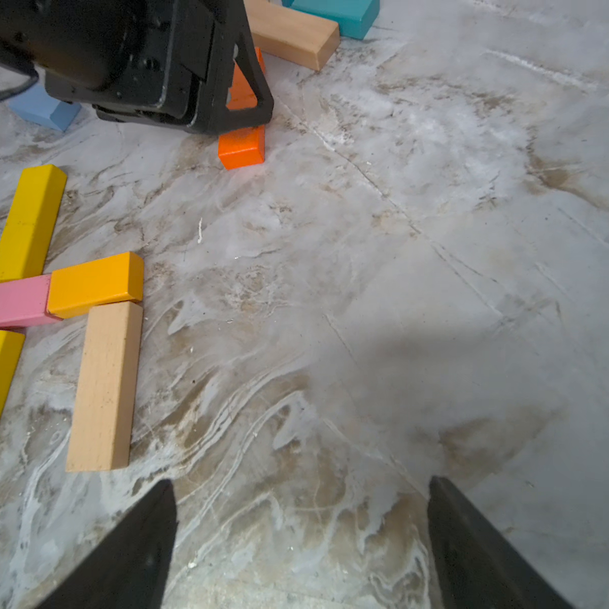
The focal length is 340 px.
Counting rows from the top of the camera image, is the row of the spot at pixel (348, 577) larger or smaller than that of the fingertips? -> larger
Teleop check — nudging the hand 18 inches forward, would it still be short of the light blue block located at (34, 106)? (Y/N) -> N
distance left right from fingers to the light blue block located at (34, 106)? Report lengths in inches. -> 9.2 inches left
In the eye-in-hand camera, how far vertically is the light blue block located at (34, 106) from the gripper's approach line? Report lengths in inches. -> 3.8 inches up
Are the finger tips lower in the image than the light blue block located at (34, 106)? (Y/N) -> Y
